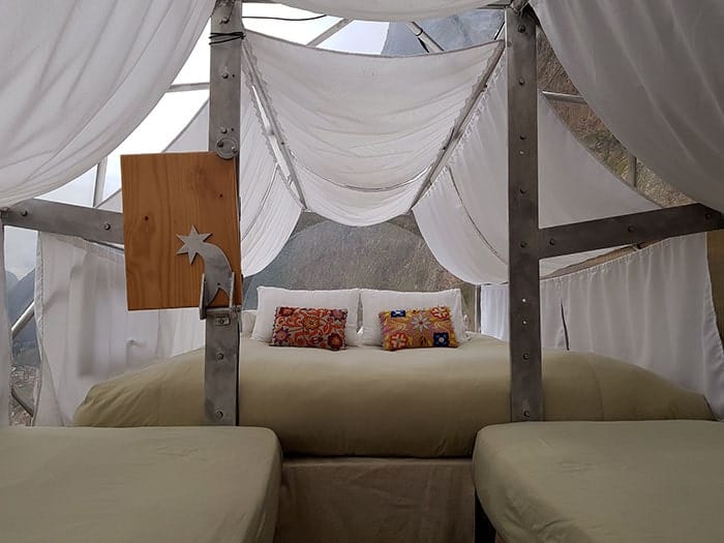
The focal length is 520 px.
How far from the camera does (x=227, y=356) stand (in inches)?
62.8

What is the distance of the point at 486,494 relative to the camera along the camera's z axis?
53.5 inches

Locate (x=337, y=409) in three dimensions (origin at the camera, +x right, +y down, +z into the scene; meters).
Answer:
(-0.08, 0.43, 1.65)

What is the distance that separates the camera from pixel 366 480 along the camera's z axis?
1.64 m

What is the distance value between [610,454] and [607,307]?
4.07ft

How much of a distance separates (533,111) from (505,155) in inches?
34.3

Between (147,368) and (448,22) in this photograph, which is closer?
(147,368)

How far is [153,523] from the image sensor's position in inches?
31.3

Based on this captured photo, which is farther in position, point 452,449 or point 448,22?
point 448,22

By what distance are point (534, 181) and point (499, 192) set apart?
1.12m

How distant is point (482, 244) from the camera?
134 inches

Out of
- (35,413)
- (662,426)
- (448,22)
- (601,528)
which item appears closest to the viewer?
(601,528)

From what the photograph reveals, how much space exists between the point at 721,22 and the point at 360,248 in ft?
16.2

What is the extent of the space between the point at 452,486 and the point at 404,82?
1503 millimetres

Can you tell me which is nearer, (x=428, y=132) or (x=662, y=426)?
(x=662, y=426)

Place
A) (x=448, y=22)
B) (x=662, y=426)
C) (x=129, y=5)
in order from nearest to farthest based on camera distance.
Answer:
(x=129, y=5) < (x=662, y=426) < (x=448, y=22)

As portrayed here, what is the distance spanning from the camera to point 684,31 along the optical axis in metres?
1.20

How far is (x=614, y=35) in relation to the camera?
139 cm

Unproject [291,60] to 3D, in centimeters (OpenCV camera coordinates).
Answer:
(-27, -80, 198)

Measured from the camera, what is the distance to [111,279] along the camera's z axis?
6.96ft

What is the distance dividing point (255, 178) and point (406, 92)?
1130 millimetres

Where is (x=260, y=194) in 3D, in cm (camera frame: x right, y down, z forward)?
(-62, -46, 316)

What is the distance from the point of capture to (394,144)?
2.63 meters
